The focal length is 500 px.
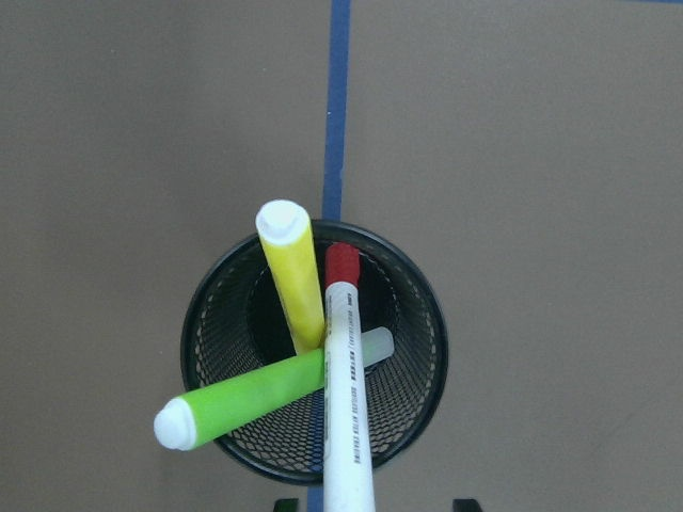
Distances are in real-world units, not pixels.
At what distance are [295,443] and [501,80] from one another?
8.07 inches

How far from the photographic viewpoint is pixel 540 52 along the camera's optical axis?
10.20 inches

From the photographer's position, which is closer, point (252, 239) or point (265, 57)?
point (252, 239)

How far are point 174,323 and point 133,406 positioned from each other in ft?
0.16

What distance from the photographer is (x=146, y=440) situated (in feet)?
0.87

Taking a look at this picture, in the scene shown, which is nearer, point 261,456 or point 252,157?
point 261,456

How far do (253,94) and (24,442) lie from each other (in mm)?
223

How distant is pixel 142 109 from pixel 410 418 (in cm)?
20.4

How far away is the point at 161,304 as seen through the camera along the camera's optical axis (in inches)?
10.33

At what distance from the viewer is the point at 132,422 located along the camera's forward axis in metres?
0.27

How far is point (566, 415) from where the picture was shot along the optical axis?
0.27 m

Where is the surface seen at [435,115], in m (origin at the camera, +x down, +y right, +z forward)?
(-0.075, 0.050, 0.260)

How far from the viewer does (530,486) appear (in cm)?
26.7

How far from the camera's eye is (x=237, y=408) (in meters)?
0.16

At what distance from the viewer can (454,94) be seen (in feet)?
0.85

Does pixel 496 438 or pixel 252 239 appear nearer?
pixel 252 239

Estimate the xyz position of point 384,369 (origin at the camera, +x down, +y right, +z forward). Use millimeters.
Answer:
(54, 21, 240)

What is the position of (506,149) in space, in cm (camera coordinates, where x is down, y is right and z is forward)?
(-5.7, 8.7, 26.1)

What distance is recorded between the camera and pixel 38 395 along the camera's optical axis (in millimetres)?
264

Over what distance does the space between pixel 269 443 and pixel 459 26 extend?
0.729 ft

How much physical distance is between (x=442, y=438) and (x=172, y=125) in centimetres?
22.0
